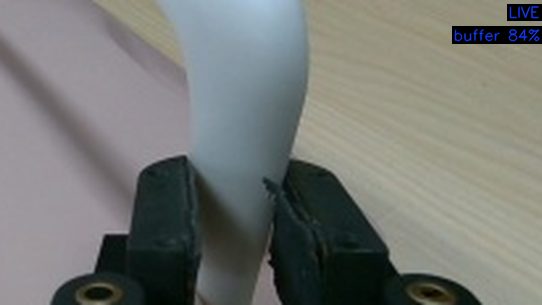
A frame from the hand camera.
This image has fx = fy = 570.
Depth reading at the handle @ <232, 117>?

88 mm

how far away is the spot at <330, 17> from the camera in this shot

468 mm

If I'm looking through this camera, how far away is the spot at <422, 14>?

456 mm

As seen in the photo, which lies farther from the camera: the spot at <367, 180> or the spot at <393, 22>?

the spot at <393, 22>

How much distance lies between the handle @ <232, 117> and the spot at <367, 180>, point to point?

290 mm

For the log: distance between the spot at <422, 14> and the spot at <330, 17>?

68 mm

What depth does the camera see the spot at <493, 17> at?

445 mm

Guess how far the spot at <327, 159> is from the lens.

383 mm

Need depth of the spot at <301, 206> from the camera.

91 mm

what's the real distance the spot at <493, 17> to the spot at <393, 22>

69 mm

